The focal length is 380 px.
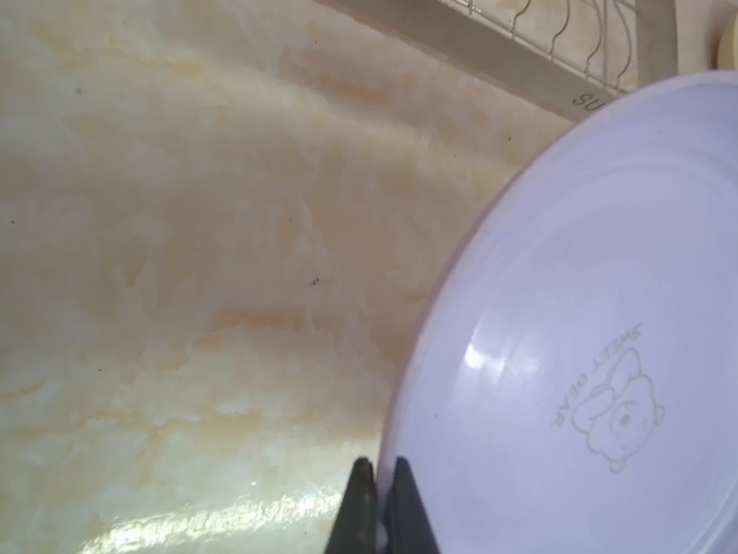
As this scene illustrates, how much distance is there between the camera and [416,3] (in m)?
0.198

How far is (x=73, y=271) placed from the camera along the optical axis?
17.7 centimetres

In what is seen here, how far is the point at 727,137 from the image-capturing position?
108 millimetres

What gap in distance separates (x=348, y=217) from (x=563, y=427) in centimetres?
15.9

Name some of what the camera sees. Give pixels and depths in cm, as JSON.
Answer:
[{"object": "table", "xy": [86, 278], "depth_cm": 17.9}, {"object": "lilac plate", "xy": [671, 307], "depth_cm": 12.8}]

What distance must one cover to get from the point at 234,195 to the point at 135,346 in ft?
0.282

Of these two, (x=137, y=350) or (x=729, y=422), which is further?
(x=137, y=350)

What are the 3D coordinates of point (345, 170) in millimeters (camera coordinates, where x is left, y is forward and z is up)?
(15, 238, 63)

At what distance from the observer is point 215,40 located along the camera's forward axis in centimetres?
21.1

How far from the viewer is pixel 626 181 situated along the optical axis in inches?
4.14

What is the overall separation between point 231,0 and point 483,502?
0.859 feet

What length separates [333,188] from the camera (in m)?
0.234

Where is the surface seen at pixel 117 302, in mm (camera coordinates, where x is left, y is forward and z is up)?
(120, 183, -11)

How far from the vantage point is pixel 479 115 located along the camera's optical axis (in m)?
0.289

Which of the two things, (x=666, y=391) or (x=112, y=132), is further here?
(x=112, y=132)

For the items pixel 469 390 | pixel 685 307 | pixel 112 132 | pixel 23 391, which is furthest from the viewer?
pixel 112 132

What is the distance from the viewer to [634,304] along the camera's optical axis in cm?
12.2

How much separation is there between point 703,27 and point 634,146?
575 mm
